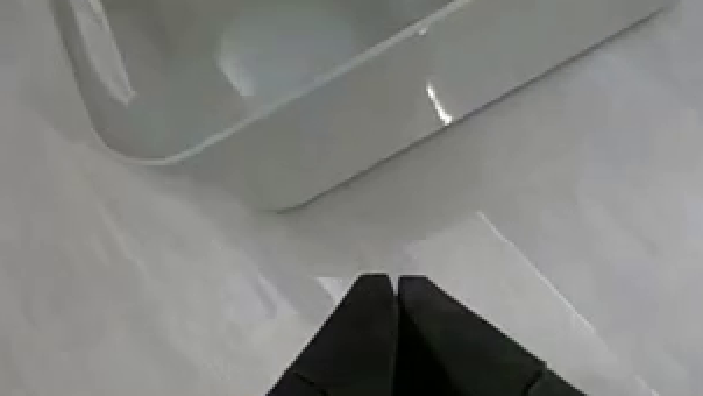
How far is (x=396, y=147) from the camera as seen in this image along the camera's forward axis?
10.05 inches

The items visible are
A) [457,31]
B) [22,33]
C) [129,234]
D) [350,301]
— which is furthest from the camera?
[22,33]

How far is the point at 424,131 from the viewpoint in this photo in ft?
0.830

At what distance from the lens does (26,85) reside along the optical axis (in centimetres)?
32.1

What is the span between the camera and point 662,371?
223 mm

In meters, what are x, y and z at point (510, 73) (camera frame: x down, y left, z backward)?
(-0.040, -0.051, -0.239)

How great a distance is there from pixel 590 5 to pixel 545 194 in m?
0.062

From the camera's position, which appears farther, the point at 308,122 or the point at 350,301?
the point at 308,122

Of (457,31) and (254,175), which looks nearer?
(457,31)

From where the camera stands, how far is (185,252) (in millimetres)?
276

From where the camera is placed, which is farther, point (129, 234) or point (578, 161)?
point (129, 234)

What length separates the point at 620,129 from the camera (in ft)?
0.803

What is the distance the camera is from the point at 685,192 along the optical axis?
234mm

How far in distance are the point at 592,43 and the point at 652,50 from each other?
0.020 metres

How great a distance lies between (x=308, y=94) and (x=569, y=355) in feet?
0.376

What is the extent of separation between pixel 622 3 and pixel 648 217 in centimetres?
6.6

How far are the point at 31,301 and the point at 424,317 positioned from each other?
0.242m

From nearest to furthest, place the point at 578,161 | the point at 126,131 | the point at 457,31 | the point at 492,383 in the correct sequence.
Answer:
the point at 492,383
the point at 457,31
the point at 126,131
the point at 578,161

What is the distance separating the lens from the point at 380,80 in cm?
20.0

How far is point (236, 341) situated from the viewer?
0.859 ft

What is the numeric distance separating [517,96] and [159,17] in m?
0.141

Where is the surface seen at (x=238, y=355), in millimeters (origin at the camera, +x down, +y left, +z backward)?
(54, 39, -260)

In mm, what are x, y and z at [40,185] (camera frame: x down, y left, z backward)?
(-5, 126, -303)
